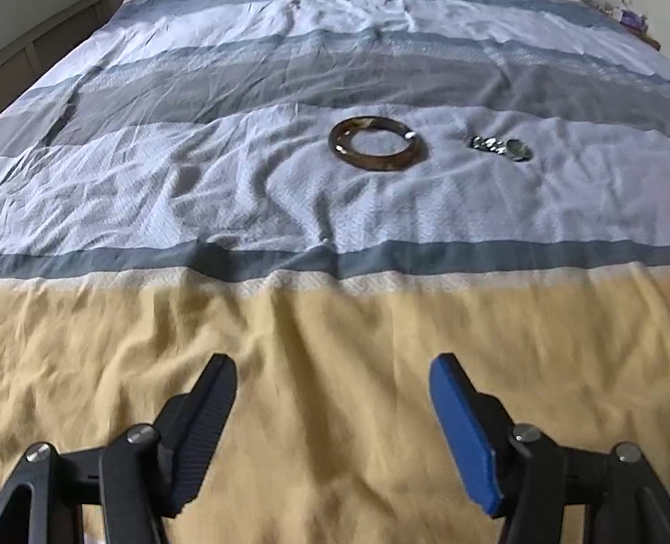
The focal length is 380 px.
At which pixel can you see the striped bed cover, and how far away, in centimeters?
(278,326), 20.5 centimeters

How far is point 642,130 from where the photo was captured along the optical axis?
326mm

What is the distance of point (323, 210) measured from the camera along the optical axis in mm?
259

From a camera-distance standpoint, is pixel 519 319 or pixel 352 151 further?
pixel 352 151

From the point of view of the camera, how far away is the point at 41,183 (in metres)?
0.304

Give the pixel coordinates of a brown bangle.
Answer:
(377,143)

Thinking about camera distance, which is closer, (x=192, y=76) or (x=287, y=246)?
(x=287, y=246)

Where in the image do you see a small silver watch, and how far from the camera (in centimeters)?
(502, 146), 30.4 centimeters

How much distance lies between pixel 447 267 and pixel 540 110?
26.9 centimetres

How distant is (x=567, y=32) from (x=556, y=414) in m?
0.819

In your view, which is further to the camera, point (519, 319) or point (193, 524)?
point (519, 319)

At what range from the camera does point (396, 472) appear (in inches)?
6.01

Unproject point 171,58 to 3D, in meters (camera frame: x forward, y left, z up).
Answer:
(0.485, 0.260, 0.337)

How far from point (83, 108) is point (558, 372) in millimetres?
611

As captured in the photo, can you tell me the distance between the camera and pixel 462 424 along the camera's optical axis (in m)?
0.089

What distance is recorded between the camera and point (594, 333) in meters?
0.190

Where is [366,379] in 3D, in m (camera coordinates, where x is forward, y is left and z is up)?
(0.185, -0.016, -0.055)

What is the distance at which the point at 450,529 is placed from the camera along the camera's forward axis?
135 mm

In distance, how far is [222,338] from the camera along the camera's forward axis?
0.648ft

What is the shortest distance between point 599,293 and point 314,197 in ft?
0.699
